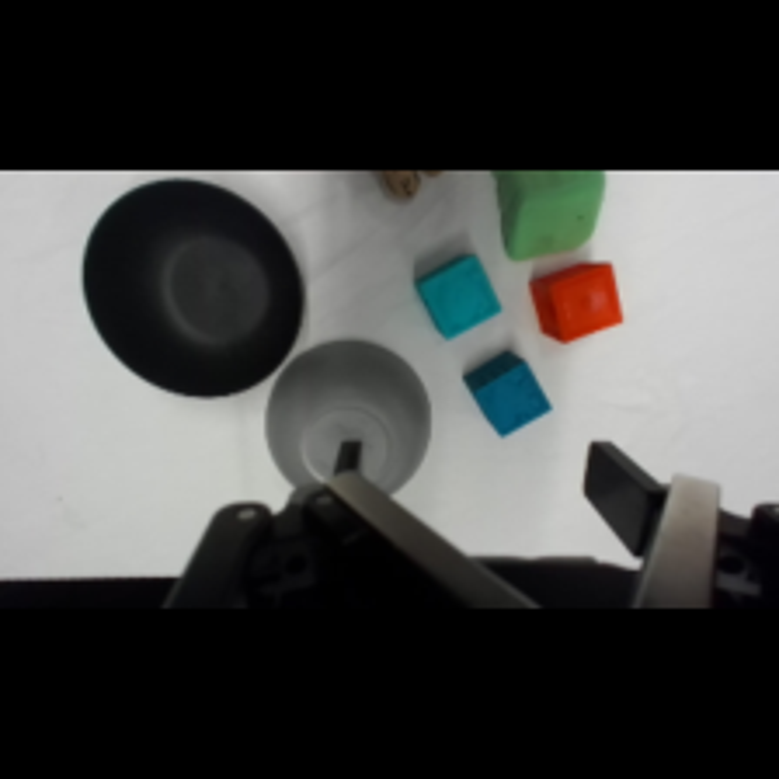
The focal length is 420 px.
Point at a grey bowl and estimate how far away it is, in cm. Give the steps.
Pixel: (349, 408)
Edges: (269, 409), (429, 421)
Size in pixels = √((429 − 269)² + (421 − 409)²) = 160 px
Physical size ≈ 15.6 cm
Distance from the camera = focal length × physical size / size in pixels = 420 × 15.6 / 160 = 41.0 cm
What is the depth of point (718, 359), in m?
0.45
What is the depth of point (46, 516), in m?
0.46
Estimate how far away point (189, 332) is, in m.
0.41
